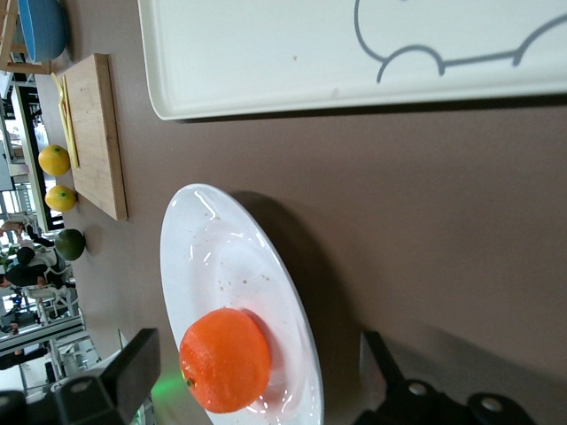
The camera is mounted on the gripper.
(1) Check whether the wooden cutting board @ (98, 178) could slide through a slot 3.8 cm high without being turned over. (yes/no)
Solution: yes
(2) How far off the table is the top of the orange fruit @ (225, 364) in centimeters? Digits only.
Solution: 6.3
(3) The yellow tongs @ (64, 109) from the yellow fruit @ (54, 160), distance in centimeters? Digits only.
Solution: 16.5
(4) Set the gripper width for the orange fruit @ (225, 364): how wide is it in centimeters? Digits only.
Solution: 6.3
